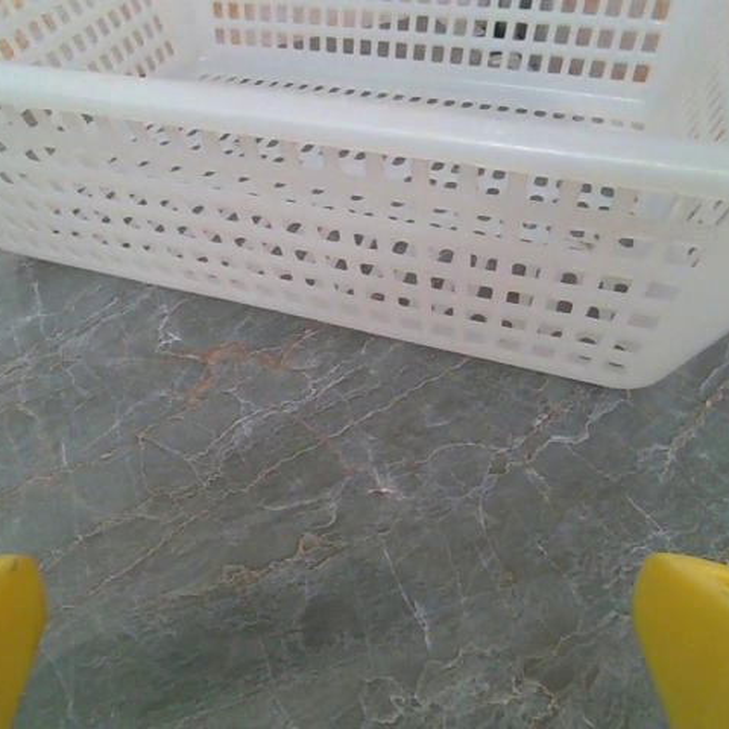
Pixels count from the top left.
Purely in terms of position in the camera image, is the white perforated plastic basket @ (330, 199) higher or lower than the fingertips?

higher

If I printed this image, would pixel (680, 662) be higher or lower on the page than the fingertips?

lower

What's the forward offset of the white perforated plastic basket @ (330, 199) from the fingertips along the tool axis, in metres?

0.086 m

